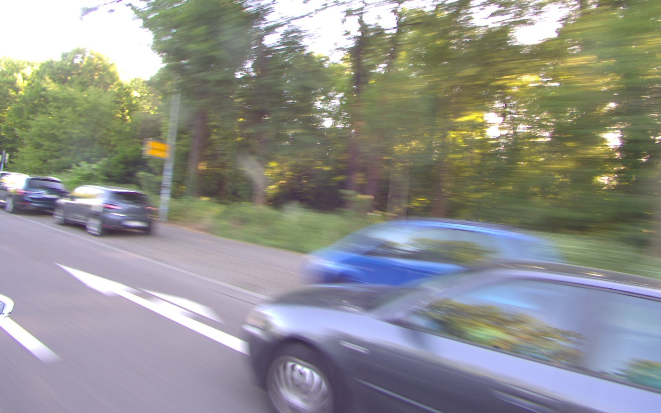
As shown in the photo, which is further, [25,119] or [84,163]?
[25,119]

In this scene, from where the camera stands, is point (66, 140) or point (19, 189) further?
point (66, 140)

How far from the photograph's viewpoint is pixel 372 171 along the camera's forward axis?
670 inches

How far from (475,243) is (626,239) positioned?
8532 mm

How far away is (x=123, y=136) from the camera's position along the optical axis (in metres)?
28.8

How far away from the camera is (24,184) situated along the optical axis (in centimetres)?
1273

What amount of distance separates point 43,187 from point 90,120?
1789cm

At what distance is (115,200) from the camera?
1003cm

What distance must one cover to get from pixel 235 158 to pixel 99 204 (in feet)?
27.9

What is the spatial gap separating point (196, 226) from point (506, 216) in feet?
39.4

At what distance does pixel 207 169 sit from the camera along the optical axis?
18.6 m

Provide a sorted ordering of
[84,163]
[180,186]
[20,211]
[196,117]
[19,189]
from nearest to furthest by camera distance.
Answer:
[19,189], [20,211], [196,117], [180,186], [84,163]

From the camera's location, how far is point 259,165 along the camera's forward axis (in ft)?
48.7

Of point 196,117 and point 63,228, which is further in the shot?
point 196,117

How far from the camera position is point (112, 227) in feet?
32.4

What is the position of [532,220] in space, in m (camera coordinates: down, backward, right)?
(0.14, -10.77, 6.36)

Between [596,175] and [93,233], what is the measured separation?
603 inches

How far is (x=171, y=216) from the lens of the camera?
15.4m

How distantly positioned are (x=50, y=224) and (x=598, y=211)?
1708cm

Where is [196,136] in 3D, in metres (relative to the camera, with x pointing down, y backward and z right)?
(-4.13, -18.28, -7.29)

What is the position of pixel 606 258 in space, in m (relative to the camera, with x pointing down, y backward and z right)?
(0.95, -7.83, 6.34)

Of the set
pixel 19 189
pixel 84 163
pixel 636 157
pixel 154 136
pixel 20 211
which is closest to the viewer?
pixel 636 157

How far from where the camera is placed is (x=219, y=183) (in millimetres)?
22113
